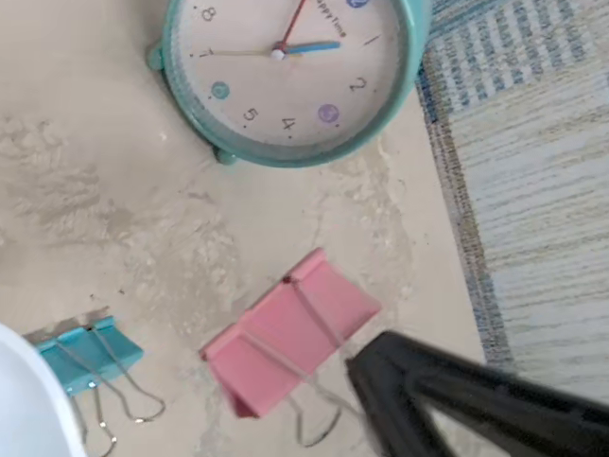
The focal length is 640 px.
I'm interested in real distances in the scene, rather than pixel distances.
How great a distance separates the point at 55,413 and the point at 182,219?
170 millimetres

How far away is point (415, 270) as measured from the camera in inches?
21.17

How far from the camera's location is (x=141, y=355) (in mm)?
290

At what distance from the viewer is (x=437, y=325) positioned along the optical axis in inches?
21.37

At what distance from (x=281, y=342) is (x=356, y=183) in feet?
0.995

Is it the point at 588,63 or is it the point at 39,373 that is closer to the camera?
the point at 39,373

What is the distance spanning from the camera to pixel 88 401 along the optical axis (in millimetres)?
276

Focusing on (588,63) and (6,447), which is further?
(588,63)

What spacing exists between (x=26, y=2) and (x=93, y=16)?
0.041 metres

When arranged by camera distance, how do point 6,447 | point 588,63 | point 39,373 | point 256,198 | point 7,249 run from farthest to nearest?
1. point 588,63
2. point 256,198
3. point 7,249
4. point 6,447
5. point 39,373

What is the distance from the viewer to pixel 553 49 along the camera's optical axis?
2.027ft

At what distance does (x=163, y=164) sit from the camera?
13.85 inches

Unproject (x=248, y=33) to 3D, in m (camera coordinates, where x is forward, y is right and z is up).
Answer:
(0.341, -0.030, 0.091)

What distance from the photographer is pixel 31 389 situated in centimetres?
19.6

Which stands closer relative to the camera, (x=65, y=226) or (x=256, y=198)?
(x=65, y=226)

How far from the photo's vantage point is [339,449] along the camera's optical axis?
414 millimetres

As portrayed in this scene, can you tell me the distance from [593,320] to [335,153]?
33.8cm

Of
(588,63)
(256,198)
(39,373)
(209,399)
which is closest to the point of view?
(39,373)

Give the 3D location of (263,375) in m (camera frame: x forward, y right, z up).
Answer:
(0.204, -0.013, -0.042)

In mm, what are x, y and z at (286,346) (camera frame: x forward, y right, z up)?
(208, -6, -34)

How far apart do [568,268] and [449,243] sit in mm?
99

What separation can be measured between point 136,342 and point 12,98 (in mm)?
126

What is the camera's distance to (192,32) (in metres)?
0.342
